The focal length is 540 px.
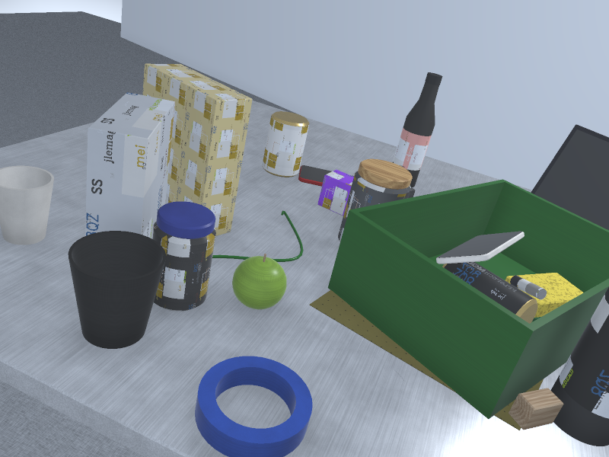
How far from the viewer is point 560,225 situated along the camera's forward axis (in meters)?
0.86

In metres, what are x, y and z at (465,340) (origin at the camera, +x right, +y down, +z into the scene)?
(0.173, 0.120, 0.581)

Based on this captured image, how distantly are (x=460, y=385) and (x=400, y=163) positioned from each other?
0.61 metres

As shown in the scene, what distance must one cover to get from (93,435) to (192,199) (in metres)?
0.86

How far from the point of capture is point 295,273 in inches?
29.58

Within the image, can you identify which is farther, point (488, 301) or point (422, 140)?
point (422, 140)

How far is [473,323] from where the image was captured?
57.0 centimetres

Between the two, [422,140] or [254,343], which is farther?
[422,140]

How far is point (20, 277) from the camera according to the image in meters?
0.62

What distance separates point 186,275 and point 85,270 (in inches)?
4.07

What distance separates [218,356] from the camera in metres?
0.57

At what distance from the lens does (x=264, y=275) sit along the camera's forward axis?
2.061 feet

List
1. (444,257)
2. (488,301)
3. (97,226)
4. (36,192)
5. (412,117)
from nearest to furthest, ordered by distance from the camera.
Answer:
(488,301), (97,226), (36,192), (444,257), (412,117)

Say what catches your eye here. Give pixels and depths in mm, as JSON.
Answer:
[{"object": "box", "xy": [129, 164], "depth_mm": 563}, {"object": "block", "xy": [535, 408], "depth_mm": 557}, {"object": "cup", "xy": [24, 204], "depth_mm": 644}]

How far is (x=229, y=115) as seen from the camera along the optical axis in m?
0.70

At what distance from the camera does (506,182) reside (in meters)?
0.91

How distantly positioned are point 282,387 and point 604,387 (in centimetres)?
32.4

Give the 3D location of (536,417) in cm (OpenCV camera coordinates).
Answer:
(24.2, 19.7, 56.5)
